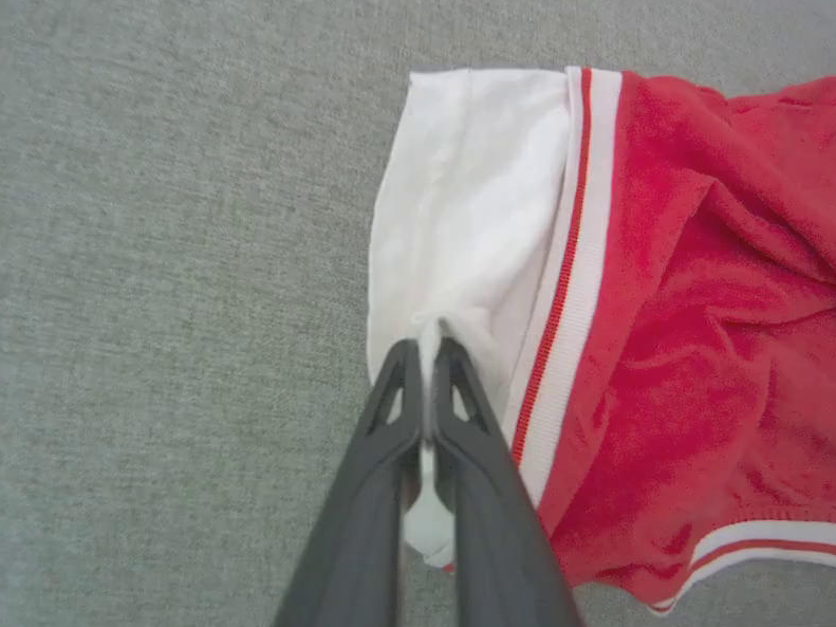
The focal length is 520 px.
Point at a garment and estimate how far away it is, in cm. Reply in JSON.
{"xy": [777, 335], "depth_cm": 18.1}
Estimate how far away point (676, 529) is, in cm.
14.9
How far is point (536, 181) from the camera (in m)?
0.152
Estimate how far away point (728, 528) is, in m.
0.171
